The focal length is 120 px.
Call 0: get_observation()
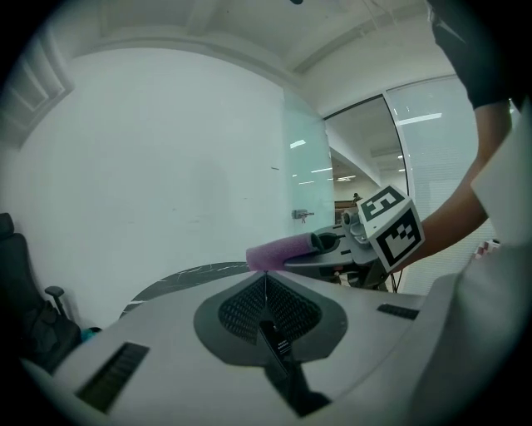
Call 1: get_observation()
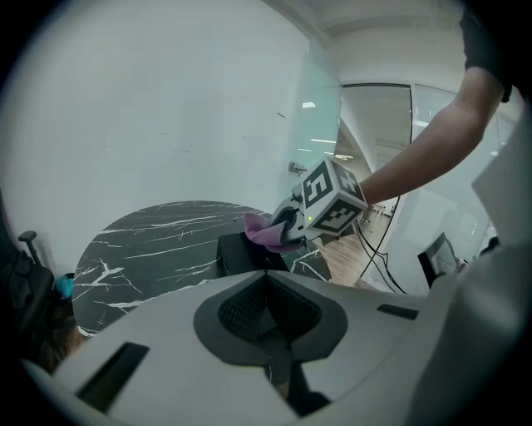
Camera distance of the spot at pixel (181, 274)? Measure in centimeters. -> 23.4 cm
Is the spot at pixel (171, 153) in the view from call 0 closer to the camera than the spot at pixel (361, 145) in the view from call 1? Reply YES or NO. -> YES
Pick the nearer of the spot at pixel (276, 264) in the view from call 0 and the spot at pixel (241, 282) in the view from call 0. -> the spot at pixel (241, 282) in the view from call 0
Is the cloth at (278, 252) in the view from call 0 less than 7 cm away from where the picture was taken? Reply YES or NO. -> NO
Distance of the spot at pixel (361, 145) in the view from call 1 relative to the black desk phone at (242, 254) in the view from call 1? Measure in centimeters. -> 362.2 cm
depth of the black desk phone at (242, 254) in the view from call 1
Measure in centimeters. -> 23.1 cm
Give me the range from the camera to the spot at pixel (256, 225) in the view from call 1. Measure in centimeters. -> 26.4 cm
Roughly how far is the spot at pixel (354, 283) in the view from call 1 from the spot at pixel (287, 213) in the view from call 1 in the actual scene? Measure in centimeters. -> 190.0 cm
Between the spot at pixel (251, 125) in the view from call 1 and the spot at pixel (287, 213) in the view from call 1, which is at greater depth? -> the spot at pixel (251, 125) in the view from call 1
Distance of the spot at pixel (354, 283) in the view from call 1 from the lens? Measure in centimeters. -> 136.4 cm
